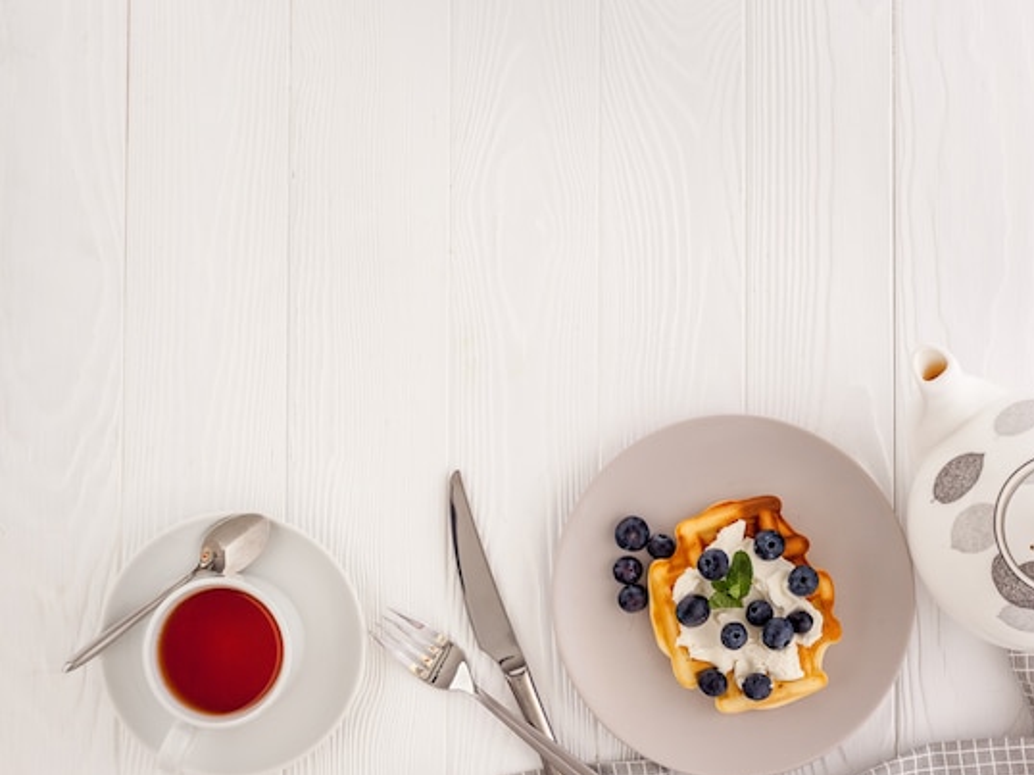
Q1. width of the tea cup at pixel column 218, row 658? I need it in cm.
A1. 8.2 cm.

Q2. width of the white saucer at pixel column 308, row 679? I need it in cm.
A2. 14.5 cm.

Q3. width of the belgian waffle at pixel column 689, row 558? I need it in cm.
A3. 11.4 cm.

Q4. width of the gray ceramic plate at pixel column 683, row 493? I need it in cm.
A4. 20.5 cm.

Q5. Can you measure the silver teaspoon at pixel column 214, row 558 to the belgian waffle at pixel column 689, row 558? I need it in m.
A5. 0.261 m.

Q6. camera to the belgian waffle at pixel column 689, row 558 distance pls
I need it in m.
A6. 0.931 m.

